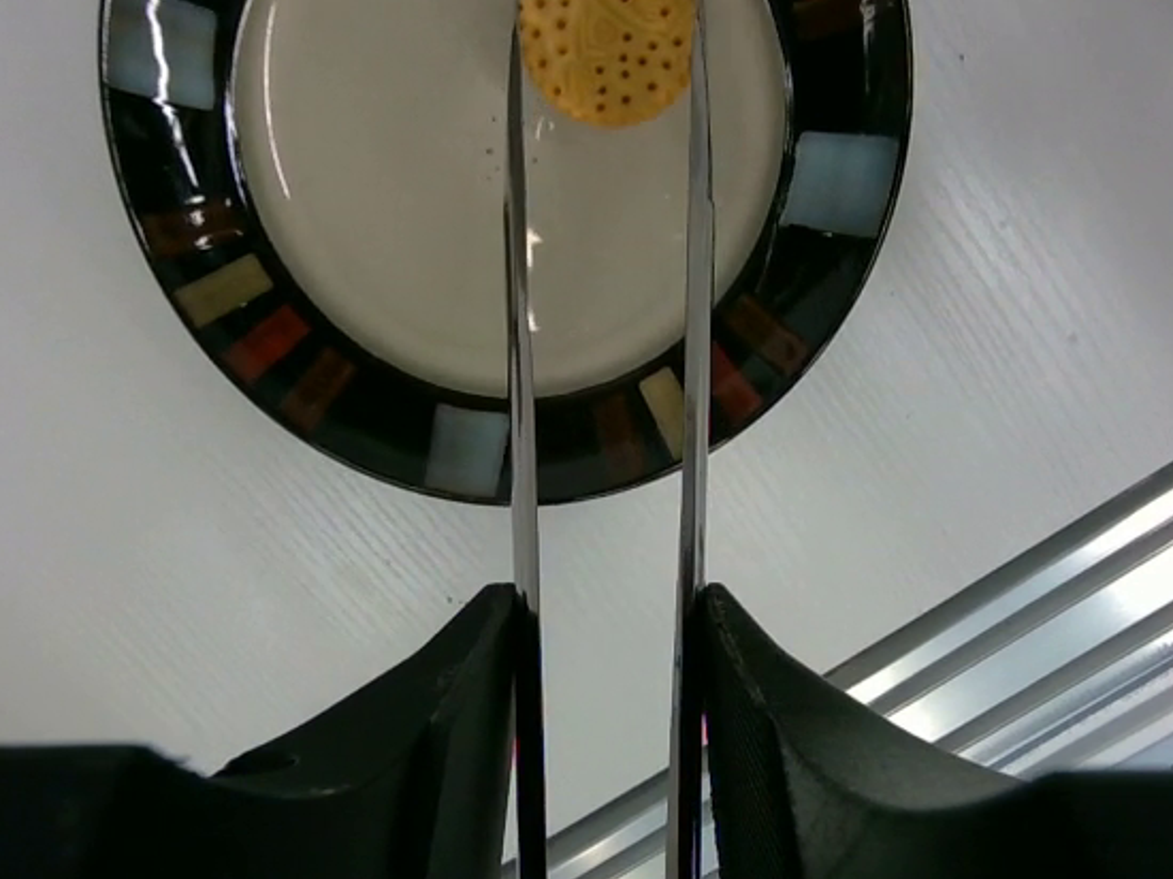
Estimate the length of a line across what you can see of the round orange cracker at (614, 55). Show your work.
Actual span ≈ 4.2 cm
Opposite edges: (523, 55), (689, 55)
Span in pixels = 689 − 523 = 166 px
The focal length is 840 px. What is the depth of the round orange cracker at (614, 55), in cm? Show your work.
Distance = focal length × actual span ÷ span in pixels = 840 × 4.2 ÷ 166 = 21.3 cm
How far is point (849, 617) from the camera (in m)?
0.30
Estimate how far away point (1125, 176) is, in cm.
25.4
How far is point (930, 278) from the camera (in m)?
0.27
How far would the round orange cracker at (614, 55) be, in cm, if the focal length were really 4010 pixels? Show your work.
Distance = focal length × actual span ÷ span in pixels = 4010 × 4.2 ÷ 166 = 101.5 cm
